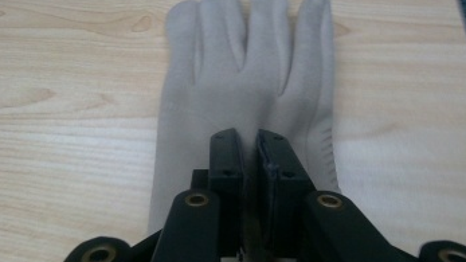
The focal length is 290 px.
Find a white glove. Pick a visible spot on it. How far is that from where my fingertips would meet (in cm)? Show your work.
Where the fingertips would meet: pixel (240, 159), depth ≈ 11.2 cm
White glove: pixel (250, 83), depth ≈ 14.5 cm
Forward = object depth - fingertip depth = 14.5 - 11.2 = 3.3 cm
Right of the fingertips ≈ 0.8 cm
Down from the fingertips ≈ -3.5 cm
Total distance = √(forward² + right² + down²) = √(3.3² + 0.8² + (-3.5)²) = 4.9 cm
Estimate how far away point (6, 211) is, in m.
0.136
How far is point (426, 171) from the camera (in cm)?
12.7
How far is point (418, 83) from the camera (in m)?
0.148
